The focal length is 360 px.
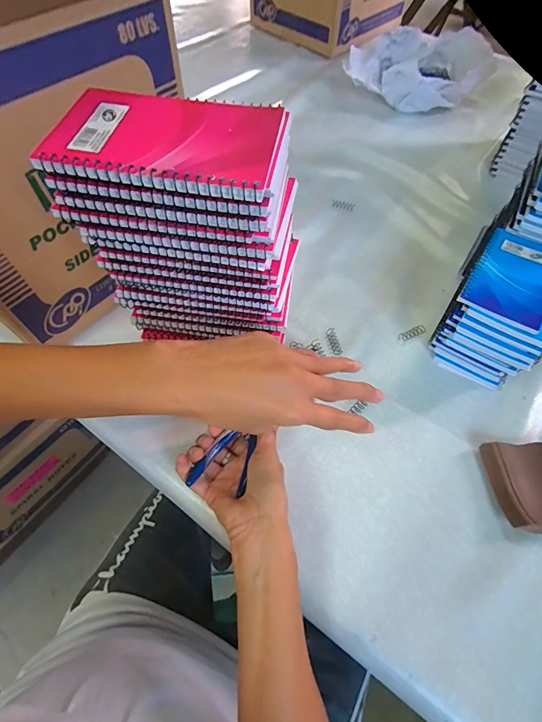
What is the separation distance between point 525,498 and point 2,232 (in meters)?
0.567

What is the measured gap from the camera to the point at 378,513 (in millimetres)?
367

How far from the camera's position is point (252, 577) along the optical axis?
0.286m

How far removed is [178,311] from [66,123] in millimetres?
142

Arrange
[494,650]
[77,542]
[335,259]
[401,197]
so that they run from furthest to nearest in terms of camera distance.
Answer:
1. [77,542]
2. [401,197]
3. [335,259]
4. [494,650]

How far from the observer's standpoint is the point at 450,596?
1.091ft

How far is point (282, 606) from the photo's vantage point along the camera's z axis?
27.8 cm

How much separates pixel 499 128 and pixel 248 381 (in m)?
0.877

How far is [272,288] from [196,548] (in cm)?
46.4

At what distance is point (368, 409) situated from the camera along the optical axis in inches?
16.96

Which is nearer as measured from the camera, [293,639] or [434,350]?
[293,639]

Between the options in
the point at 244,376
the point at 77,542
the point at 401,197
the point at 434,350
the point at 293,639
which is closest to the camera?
the point at 244,376

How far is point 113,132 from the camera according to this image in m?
0.212

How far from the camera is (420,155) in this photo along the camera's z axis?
0.701 meters

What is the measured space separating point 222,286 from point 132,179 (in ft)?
0.309

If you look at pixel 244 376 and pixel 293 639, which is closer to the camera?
pixel 244 376

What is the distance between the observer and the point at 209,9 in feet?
3.650

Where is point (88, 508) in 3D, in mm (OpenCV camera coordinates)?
(-596, 480, 1169)

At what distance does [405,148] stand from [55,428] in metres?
0.996

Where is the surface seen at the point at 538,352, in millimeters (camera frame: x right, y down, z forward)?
(274, -9, 367)

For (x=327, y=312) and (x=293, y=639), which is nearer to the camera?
(x=293, y=639)

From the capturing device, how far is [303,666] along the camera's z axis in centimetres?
26.9

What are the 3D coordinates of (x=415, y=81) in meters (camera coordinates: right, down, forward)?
(0.290, -0.559, 0.717)
